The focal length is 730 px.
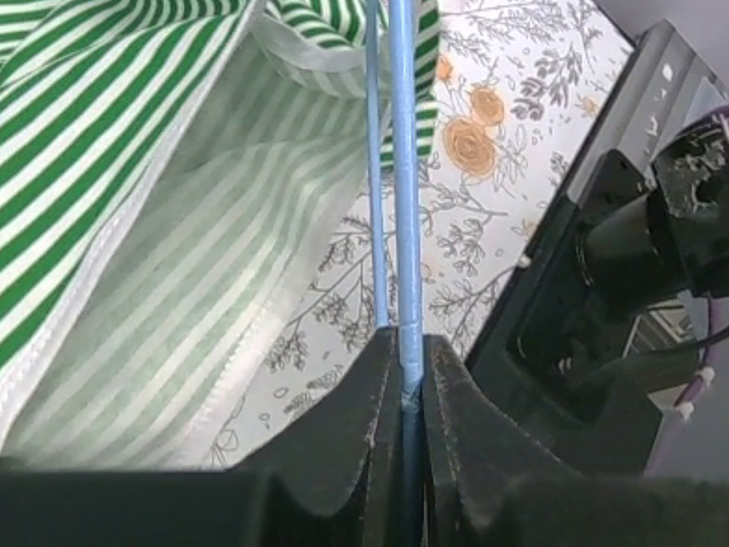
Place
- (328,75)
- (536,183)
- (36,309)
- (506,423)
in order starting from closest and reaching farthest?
1. (506,423)
2. (36,309)
3. (328,75)
4. (536,183)

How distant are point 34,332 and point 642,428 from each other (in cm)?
34.8

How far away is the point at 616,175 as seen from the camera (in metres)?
0.49

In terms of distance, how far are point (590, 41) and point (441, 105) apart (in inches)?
7.40

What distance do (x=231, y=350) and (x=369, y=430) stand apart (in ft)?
0.61

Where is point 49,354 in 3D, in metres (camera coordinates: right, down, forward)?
(-0.086, 0.022, 0.207)

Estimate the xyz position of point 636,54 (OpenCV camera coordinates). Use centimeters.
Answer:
(22.6, -18.1, 58.5)

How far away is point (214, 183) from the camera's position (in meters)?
0.28

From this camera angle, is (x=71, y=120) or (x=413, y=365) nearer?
(x=413, y=365)

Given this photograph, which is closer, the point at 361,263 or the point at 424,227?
the point at 361,263

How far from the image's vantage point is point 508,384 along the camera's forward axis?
1.277 ft

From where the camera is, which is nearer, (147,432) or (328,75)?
(147,432)

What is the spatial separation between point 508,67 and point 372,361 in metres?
0.41

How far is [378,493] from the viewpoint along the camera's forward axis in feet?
0.28

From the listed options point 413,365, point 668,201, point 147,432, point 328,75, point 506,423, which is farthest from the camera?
point 668,201

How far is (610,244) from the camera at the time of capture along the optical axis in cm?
41.9

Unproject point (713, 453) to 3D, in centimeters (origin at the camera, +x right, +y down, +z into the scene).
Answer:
(22.6, 11.6, 45.7)

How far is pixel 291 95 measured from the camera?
0.29m

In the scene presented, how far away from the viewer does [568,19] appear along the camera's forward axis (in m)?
0.55

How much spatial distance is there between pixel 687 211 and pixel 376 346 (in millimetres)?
279

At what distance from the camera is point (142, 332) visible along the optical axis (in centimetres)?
24.7

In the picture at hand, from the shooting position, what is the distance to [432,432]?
9.4 centimetres

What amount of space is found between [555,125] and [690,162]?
14.8cm
